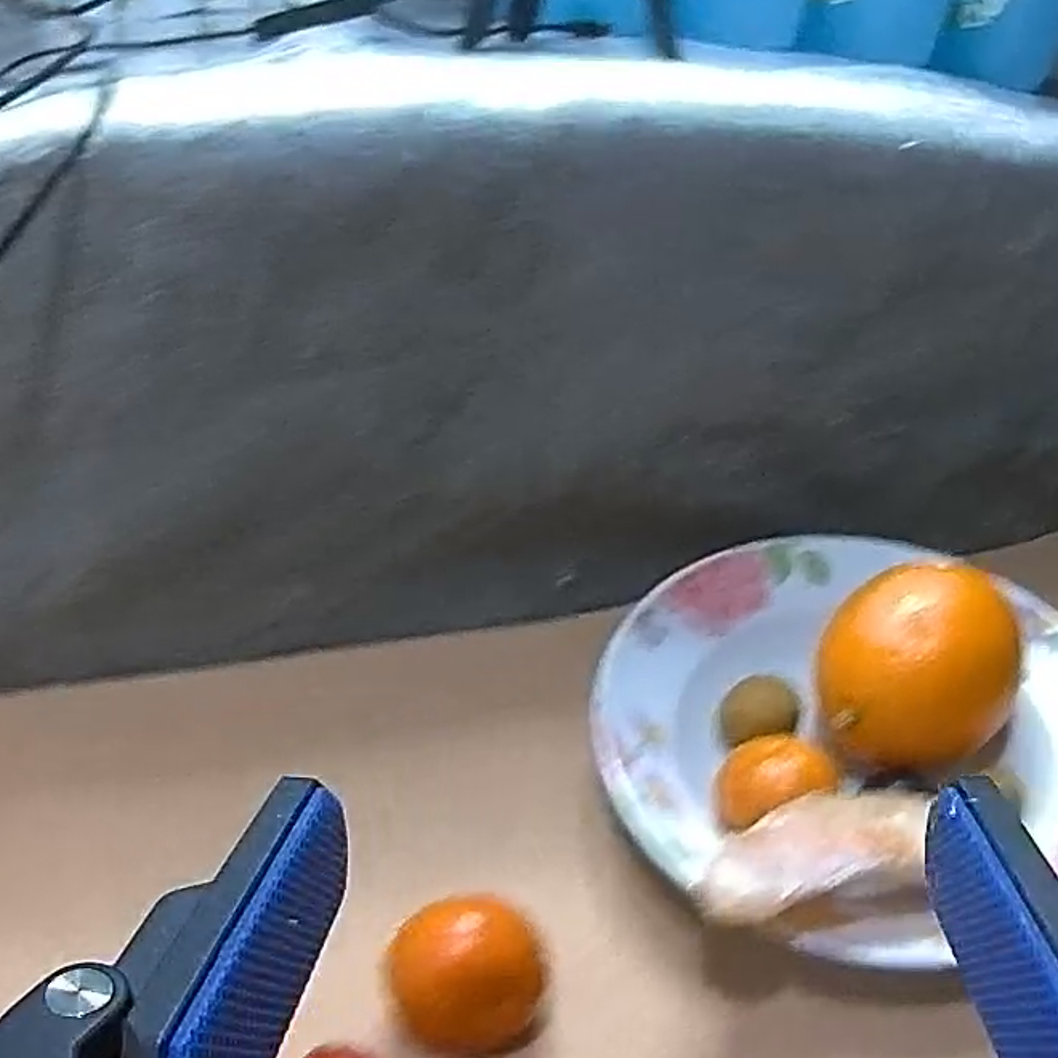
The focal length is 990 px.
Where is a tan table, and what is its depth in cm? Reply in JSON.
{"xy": [12, 877], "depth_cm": 23.8}
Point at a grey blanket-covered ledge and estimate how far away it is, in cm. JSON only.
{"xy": [334, 332], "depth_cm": 27.5}
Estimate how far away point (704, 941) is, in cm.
26.1
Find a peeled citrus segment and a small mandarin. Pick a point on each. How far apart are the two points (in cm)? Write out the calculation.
Peeled citrus segment: at (811, 860), depth ≈ 22.8 cm
Small mandarin: at (771, 778), depth ≈ 27.2 cm
Gap across the image ≈ 1.1 cm
Depth gap = 27.2 − 22.8 = 4.4 cm
Distance = √(gap across the image² + depth gap²) = √(1.1² + 4.4²) = 4.5 cm
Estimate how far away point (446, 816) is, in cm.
28.8
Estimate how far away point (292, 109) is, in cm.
24.2
